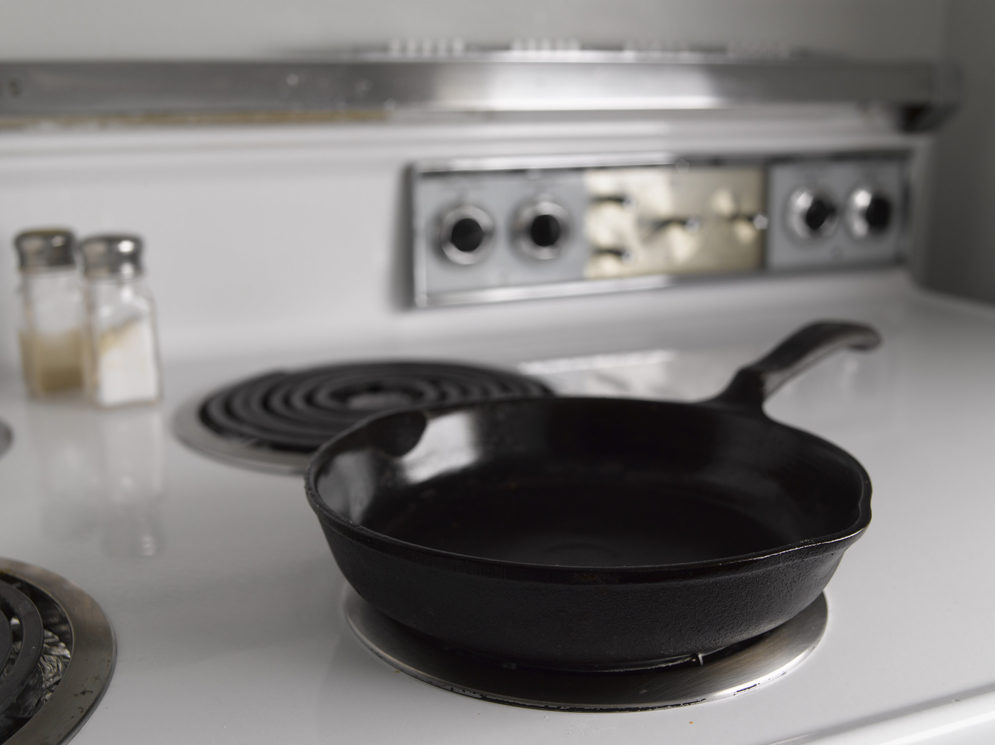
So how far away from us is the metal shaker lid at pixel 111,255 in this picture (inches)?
34 inches

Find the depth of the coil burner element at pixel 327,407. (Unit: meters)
0.87 meters

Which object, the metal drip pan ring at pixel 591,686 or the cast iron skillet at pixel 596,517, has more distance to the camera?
The cast iron skillet

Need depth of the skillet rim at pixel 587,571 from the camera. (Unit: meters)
0.54 meters

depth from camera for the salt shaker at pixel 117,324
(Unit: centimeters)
88 centimeters

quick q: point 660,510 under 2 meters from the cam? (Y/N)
Y

